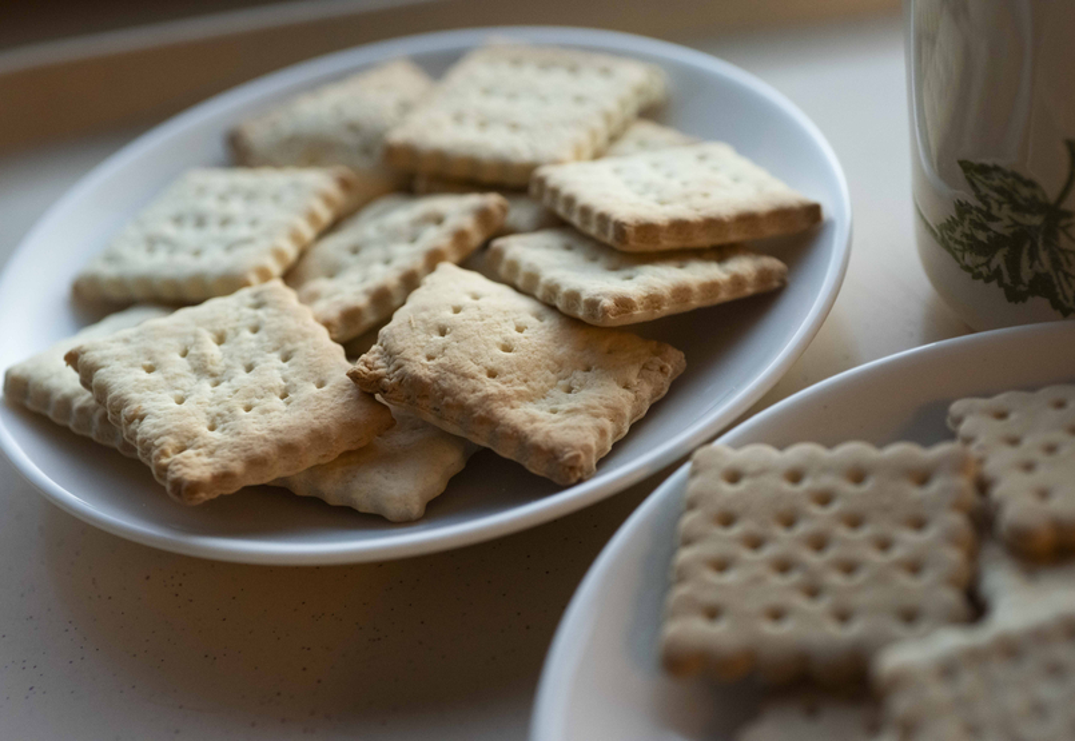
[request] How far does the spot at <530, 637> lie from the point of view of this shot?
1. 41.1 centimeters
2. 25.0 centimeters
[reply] 2
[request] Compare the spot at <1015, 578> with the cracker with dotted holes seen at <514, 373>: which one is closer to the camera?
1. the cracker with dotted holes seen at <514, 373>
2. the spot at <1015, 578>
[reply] 2
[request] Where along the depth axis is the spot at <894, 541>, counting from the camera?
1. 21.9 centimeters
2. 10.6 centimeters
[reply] 1
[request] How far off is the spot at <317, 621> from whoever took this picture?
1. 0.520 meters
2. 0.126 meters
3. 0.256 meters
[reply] 3
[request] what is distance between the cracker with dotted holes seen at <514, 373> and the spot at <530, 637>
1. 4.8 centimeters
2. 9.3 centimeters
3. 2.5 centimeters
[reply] 1
